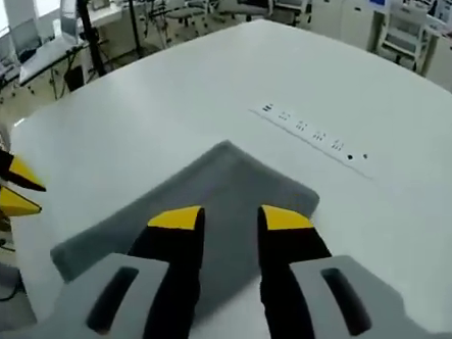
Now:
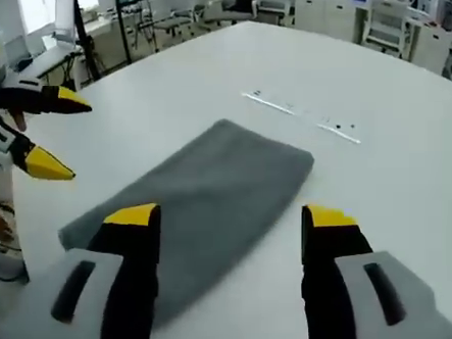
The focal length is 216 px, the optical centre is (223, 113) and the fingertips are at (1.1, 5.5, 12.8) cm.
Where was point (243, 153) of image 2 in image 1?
[243, 184]
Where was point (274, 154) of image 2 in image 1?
[276, 188]
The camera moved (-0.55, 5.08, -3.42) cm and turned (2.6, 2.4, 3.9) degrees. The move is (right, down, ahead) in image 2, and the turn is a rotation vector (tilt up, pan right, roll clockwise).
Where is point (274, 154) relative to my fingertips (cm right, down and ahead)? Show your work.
Same point in image 1: (276, 188)
Lens distortion: small
With the camera's turn undone = (276, 188) rotated by (-2.6, -2.4, -3.9) degrees = (273, 195)
Parallax in y = 195 - 154 = 41 px
Pixels from centre = 195 - 113 = 82 px
Depth = (focal length * move down - pixels from centre * move ahead) / parallax = (216 * 5.08 - 82 * (-3.42)) / 41 = (1097.28 - (-280.44)) / 41 = 1377.72 / 41 = 33.6 cm
Right of the camera ≈ 8.3 cm
Down from the camera ≈ 6.7 cm
Offset = (right, down, depth) - fingertips = (8.3, 6.7, 33.6) - (1.1, 5.5, 12.8) = (7.2, 1.2, 20.8) cm
Would closing now pinch that exact spot? no
